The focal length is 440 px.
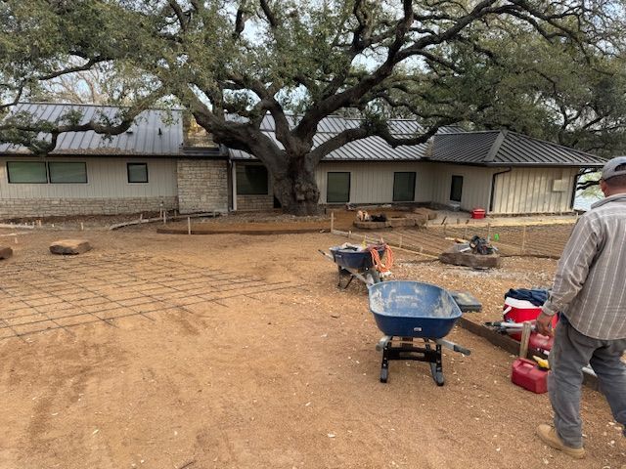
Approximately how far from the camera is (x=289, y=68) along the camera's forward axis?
11219mm

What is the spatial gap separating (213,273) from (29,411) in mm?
4819

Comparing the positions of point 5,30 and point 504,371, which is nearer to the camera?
point 504,371

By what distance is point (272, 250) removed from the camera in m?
10.9

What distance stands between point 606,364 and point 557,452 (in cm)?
76

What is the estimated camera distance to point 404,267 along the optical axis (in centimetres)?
901

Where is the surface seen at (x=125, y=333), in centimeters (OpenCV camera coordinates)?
(-234, 124, 552)

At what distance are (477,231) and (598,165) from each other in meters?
6.27

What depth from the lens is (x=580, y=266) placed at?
2.89 m

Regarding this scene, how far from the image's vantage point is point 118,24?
30.6ft

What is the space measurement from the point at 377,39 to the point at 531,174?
8.28m

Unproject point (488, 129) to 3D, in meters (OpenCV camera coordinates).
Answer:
(7.67, -4.59, 19.31)

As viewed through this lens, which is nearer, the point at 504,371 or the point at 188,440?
the point at 188,440

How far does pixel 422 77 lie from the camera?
16422 mm

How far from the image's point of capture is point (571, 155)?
17.5m

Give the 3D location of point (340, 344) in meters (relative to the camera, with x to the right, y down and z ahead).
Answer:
(0.33, 1.29, 5.20)

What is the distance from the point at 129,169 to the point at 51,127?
4642 millimetres

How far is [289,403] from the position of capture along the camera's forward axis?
155 inches

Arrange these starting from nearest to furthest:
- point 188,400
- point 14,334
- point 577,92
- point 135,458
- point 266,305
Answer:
point 135,458 → point 188,400 → point 14,334 → point 266,305 → point 577,92

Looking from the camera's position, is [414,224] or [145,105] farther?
[414,224]

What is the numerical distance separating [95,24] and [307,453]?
417 inches

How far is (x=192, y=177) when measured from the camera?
17.9 m

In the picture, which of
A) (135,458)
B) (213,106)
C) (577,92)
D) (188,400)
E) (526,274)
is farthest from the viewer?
(577,92)
